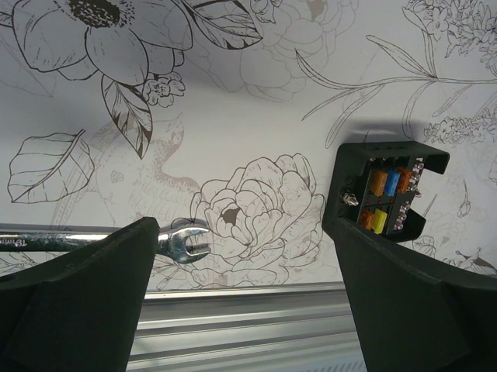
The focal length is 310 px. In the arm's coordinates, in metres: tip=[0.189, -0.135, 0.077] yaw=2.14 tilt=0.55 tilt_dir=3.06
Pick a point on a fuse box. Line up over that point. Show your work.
Fuse box: pixel (384, 190)
Where the gripper would land: (203, 169)
Offset right in the image ~ 0.139 m
Offset up in the image ~ -0.026 m
Image right, in the arm's axes = (cos(yaw), sin(yaw)) = (cos(2.14), sin(2.14)) = (-0.539, 0.842)
Image up, in the arm's axes = (-sin(yaw), cos(yaw)) = (-0.842, -0.539)
Move = offset right * image right + offset up * image up = 0.139 * (-0.539, 0.842) + (-0.026) * (-0.842, -0.539) = (-0.053, 0.131) m
Goal = tip + move = (0.189, -0.135) + (-0.053, 0.131) = (0.136, -0.004) m
Distance to move = sqrt((-0.053)**2 + 0.131**2) = 0.141 m
Already lined up (within 0.02 m)? 0.141 >= 0.02, so no
